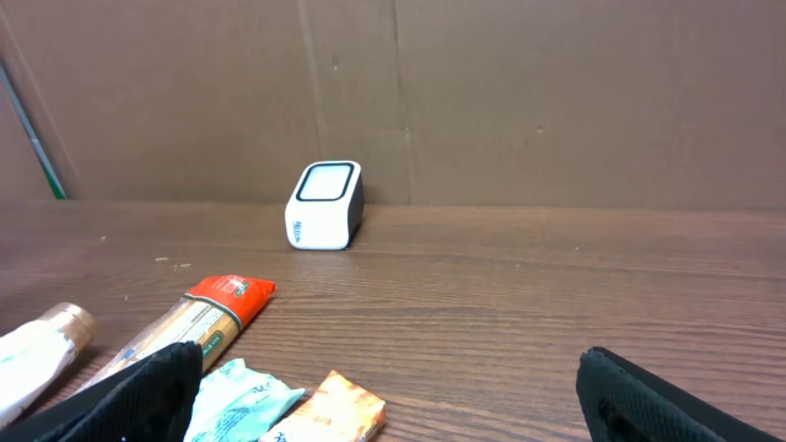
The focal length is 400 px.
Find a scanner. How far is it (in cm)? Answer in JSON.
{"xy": [326, 204], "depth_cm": 53.6}
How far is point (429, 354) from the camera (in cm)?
35.6
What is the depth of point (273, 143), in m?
0.700
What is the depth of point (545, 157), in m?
0.580
